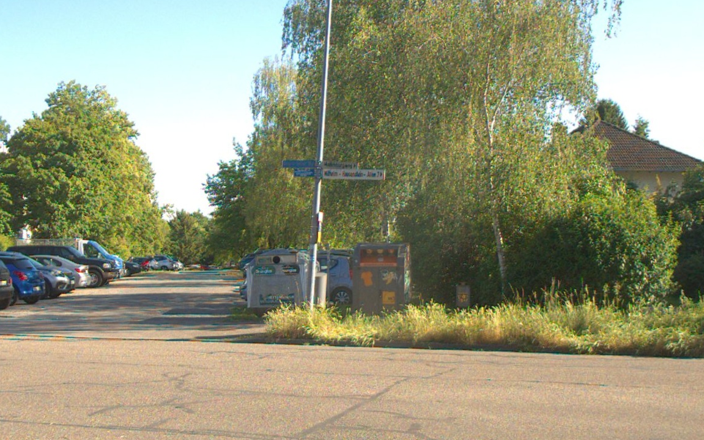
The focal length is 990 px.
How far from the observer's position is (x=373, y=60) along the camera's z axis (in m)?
28.5

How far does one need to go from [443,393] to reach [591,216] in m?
12.4

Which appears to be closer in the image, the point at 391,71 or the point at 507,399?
the point at 507,399

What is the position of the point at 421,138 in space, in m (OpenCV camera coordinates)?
(1.76, -1.98, 25.64)

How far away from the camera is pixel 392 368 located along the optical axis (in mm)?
13927

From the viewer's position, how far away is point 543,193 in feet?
73.7

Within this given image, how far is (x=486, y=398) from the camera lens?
1092cm

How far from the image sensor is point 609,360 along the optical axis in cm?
1605

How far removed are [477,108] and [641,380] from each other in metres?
10.8

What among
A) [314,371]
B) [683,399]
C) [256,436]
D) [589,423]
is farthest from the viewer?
[314,371]

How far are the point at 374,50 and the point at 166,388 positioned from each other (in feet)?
56.7

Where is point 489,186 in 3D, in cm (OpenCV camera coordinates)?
(321, -73, 2367)

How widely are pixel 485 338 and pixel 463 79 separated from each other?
275 inches

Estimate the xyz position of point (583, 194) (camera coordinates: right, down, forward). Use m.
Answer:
(5.98, -0.62, 26.26)

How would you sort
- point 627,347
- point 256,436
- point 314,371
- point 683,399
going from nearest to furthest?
point 256,436 < point 683,399 < point 314,371 < point 627,347

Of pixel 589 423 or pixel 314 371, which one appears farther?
pixel 314 371

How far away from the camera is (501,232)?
80.9ft

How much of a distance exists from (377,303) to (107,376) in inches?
425

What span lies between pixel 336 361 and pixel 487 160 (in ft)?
34.2

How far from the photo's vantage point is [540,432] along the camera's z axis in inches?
350

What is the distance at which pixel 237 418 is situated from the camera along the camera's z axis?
9.48 m

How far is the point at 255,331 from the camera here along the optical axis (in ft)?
68.9

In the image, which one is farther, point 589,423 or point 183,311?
point 183,311
